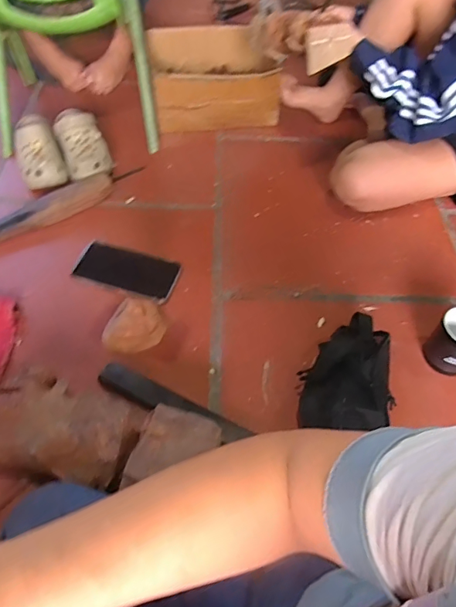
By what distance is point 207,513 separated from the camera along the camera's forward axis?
0.269 m

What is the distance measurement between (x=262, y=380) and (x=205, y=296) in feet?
0.644

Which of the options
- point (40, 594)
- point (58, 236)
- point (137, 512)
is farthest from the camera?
point (58, 236)

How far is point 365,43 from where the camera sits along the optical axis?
848mm

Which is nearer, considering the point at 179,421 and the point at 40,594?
the point at 40,594

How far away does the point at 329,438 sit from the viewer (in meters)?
0.297

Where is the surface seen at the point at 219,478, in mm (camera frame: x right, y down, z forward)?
(-6, 110, 281)

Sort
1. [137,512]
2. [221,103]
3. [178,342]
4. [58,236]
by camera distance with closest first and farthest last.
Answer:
[137,512]
[178,342]
[58,236]
[221,103]

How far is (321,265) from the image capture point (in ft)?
2.957

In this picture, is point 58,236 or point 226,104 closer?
point 58,236

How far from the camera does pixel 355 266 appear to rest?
90.4cm

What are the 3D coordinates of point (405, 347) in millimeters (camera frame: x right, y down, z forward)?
(322, 79, 812)

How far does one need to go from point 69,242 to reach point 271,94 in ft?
1.987

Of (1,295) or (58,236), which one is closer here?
(1,295)

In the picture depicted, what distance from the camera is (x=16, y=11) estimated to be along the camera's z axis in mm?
888

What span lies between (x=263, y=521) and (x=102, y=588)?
96mm

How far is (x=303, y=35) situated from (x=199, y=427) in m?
0.714

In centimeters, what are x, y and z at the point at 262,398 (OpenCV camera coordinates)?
(5.6, 15.5, 73.4)

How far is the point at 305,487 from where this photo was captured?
10.84 inches

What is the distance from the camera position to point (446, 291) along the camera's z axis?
0.879 metres

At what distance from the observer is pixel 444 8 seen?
2.924 ft

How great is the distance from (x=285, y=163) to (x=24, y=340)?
71.0 centimetres

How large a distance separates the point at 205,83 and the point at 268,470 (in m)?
0.989
